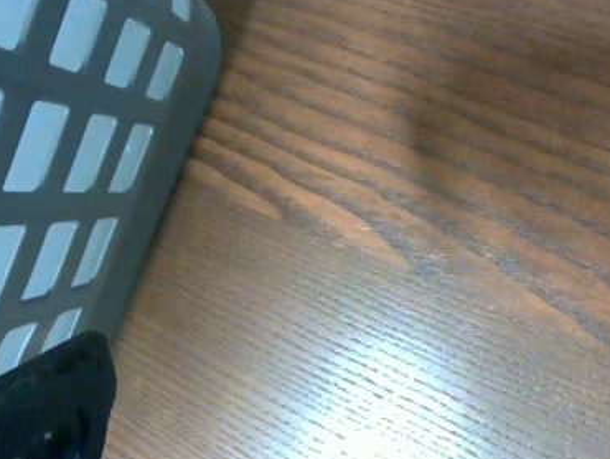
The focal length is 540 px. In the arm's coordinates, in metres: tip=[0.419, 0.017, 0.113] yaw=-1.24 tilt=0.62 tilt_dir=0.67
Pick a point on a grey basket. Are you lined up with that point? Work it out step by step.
Grey basket: at (28, 43)
Where the gripper would land if it went straight down: (429, 297)
Offset right in the picture ≈ -0.080 m
Offset up in the picture ≈ 0.066 m
Picture right, in the arm's axes = (cos(yaw), sin(yaw)) = (cos(-1.24), sin(-1.24)) = (0.325, -0.946)
Picture up, in the arm's axes = (-sin(yaw), cos(yaw)) = (0.946, 0.325)
Move = offset right × picture right + offset up × picture up = -0.080 × (0.325, -0.946) + 0.066 × (0.946, 0.325) = (0.036, 0.097) m
Target = tip + move = (0.419, 0.017) + (0.036, 0.097) = (0.455, 0.114) m
Distance to move = √(0.036² + 0.097²) = 0.103 m
Lined up (within 0.02 m)? 0.103 ≥ 0.02, so no
